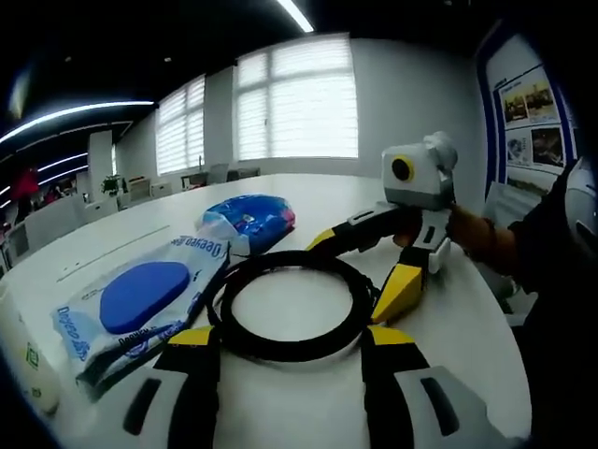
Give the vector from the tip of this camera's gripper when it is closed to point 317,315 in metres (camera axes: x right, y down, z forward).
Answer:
(0.019, 0.012, 0.025)

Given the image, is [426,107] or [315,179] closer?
[315,179]

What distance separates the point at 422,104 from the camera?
1.377m

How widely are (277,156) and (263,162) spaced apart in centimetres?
20.6

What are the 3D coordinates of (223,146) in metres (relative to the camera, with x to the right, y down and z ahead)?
(-1.054, -1.320, 2.513)

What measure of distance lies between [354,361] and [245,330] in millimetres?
77

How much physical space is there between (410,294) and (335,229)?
123mm

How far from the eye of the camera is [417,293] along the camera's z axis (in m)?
0.126

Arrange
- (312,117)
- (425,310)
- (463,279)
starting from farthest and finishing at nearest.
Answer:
(312,117) → (463,279) → (425,310)

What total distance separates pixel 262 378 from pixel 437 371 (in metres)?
0.096

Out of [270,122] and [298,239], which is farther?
[270,122]

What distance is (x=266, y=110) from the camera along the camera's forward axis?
84.70 inches

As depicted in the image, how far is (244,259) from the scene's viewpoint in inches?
9.42

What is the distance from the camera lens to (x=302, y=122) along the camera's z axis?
80.72 inches

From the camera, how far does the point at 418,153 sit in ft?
0.501

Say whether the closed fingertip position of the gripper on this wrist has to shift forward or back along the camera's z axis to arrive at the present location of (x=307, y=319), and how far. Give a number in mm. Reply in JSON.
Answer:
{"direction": "forward", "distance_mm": 21}

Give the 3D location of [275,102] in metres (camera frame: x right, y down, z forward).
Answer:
(-0.270, -1.712, 2.074)

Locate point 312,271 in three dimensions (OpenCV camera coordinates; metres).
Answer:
(0.017, 0.037, 0.212)

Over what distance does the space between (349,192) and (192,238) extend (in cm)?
64.1

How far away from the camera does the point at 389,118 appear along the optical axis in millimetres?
1613

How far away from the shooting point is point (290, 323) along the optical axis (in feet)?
0.468

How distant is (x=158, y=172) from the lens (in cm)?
333.8

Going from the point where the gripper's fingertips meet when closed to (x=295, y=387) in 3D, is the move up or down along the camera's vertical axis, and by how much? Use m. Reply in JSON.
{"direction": "down", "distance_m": 0.037}

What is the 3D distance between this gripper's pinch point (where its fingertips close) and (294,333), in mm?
21

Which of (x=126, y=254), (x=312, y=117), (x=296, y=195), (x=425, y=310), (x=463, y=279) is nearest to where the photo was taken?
(x=425, y=310)

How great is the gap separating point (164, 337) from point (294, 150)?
237.9 centimetres

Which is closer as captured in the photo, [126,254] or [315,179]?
[126,254]
